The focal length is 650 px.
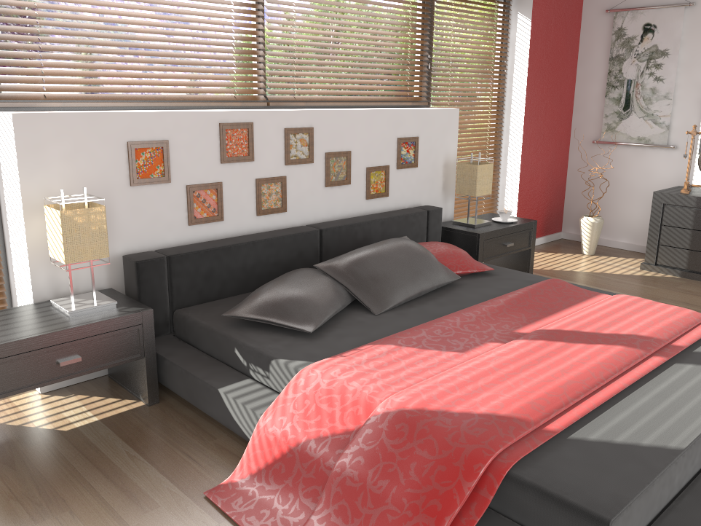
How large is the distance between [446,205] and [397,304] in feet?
5.66

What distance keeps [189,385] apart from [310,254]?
1.15 metres

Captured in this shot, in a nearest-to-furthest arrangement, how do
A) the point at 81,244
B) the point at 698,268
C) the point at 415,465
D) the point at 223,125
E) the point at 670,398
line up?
the point at 415,465
the point at 670,398
the point at 81,244
the point at 223,125
the point at 698,268

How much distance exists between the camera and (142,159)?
297cm

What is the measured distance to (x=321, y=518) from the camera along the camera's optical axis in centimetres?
189

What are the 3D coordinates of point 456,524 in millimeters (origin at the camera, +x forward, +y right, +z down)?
(1687, 275, 680)

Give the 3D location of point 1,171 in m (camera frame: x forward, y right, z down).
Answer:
(2.77, -1.50, -0.39)

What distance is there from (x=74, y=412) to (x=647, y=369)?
88.9 inches

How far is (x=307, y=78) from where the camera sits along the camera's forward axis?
12.8ft

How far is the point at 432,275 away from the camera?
10.8 feet

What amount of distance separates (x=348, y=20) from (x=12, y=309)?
2.64 meters

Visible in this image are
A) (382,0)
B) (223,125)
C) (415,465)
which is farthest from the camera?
(382,0)

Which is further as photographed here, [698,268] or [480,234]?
[698,268]

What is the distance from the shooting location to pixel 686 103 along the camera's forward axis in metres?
5.08

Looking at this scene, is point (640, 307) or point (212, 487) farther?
point (640, 307)

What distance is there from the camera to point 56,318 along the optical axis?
253 cm

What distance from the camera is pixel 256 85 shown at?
3639 mm

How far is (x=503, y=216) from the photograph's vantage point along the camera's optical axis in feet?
15.0

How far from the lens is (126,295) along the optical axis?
2969mm

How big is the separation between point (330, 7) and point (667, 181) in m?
3.18

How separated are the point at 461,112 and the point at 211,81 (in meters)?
2.19

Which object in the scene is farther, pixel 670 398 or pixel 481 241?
pixel 481 241

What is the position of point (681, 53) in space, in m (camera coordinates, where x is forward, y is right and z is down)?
(5.05, 2.60, -1.64)
